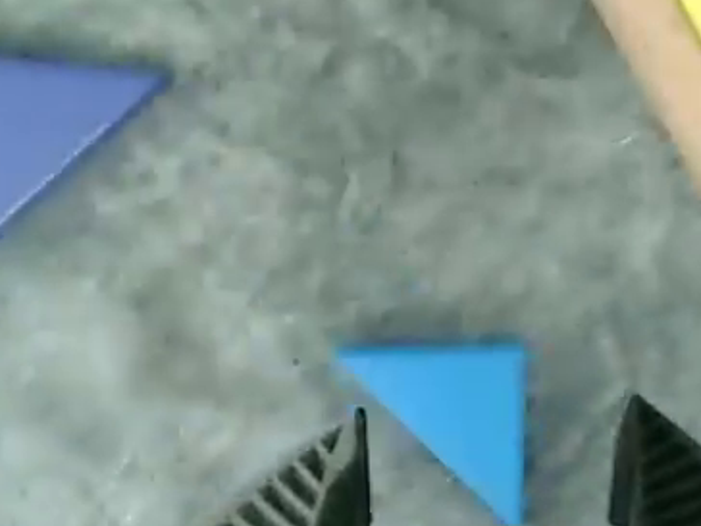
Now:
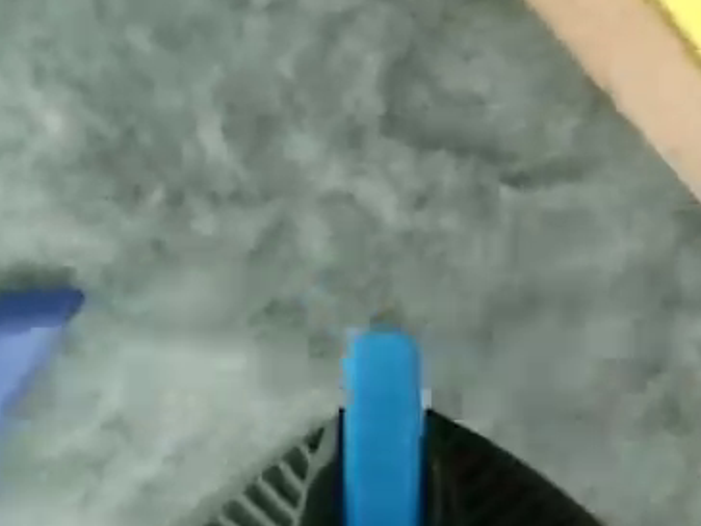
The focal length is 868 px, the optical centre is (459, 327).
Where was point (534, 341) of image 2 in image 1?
[508, 209]
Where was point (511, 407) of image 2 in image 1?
[478, 267]
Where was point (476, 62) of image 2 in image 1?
out of view
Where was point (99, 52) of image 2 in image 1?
out of view
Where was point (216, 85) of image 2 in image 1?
out of view
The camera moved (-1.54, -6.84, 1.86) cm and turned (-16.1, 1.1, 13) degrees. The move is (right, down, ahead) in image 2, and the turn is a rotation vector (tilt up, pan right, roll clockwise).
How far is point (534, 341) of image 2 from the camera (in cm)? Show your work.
In image 1: (508, 209)
Lens distortion: small
With the camera's turn undone = (508, 209) rotated by (16.1, -1.1, -13) degrees = (435, -61)
Disparity in y = -61 - 341 = -402 px
Pixels from centre = -61 - 327 = -388 px
Depth = (focal length * move down - pixels from centre * move ahead) / disparity = (868 * (-6.84) - (-388) * 1.86) / (-402) = (-5937.12 - (-721.68)) / (-402) = -5215.44 / (-402) = 13.0 cm
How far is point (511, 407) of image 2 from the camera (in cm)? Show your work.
In image 1: (478, 267)
Lens distortion: small
With the camera's turn undone = (478, 267) rotated by (16.1, -1.1, -13) degrees = (418, 11)
Disparity in y = 11 - 407 = -396 px
Pixels from centre = 11 - 327 = -316 px
Depth = (focal length * move down - pixels from centre * move ahead) / disparity = (868 * (-6.84) - (-316) * 1.86) / (-396) = (-5937.12 - (-587.76)) / (-396) = -5349.36 / (-396) = 13.5 cm
